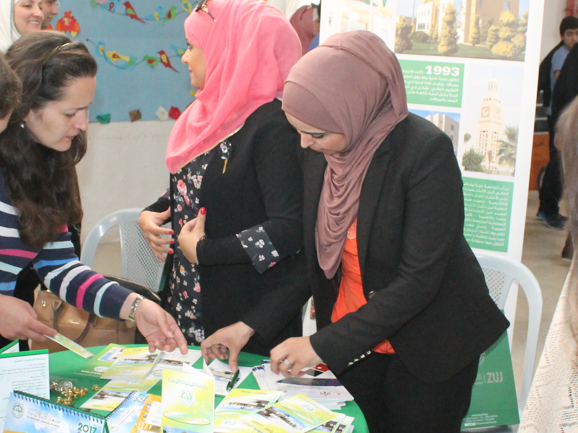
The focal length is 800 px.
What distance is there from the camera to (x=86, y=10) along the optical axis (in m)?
6.05

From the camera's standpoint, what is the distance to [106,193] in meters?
6.51

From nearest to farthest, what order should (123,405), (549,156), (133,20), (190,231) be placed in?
(123,405)
(190,231)
(133,20)
(549,156)

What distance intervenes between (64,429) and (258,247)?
86 cm

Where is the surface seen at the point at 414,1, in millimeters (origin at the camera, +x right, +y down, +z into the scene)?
(518, -883, 3259)

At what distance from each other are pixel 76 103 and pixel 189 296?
680 mm

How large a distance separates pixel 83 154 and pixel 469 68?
1.70 meters

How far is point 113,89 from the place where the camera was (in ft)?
20.8

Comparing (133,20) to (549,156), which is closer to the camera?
(133,20)

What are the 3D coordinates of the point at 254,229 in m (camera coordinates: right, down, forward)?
(-0.09, 0.04, 2.14)

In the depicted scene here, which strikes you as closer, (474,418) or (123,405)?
(123,405)

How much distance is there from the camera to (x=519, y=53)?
3.05 meters

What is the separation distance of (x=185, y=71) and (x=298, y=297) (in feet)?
15.7

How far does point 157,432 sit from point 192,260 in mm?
725

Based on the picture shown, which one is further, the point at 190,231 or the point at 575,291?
the point at 190,231

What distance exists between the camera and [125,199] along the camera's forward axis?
6.62m

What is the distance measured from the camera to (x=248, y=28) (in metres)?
2.27

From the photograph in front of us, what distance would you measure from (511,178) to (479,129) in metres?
0.23

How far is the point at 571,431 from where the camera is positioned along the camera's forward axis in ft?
6.56

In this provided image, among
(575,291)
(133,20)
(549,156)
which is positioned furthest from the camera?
(549,156)

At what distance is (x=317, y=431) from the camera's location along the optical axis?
1.61 meters

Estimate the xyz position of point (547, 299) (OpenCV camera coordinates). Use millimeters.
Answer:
(1795, 576, 5485)

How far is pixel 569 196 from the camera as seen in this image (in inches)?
42.8
